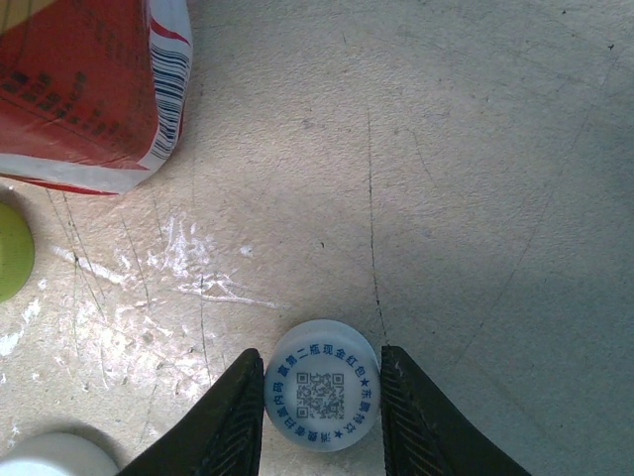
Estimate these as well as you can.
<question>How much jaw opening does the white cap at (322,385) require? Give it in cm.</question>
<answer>2.7 cm</answer>
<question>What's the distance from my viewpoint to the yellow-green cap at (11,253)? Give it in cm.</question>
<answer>10.4 cm</answer>
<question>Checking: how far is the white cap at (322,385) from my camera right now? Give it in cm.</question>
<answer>9.1 cm</answer>
